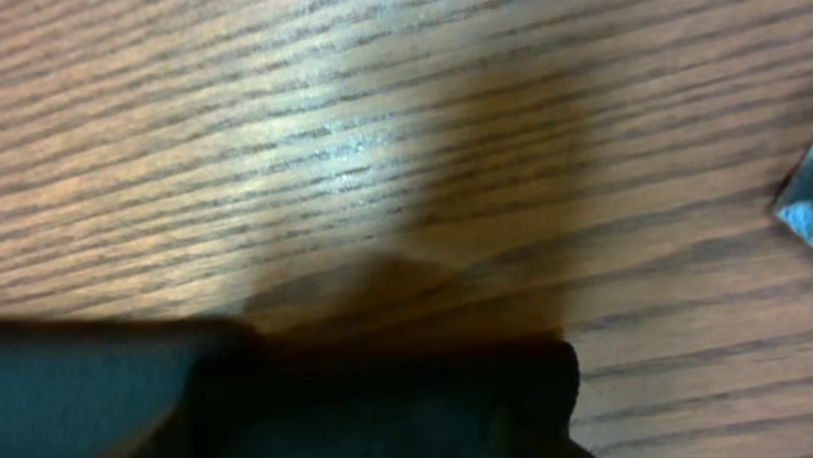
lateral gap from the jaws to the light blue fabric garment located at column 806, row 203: right 0.081 meters
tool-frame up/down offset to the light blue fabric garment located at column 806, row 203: up 0.042 meters
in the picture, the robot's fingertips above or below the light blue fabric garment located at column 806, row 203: below
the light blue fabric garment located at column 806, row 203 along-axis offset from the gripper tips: 0.010 meters
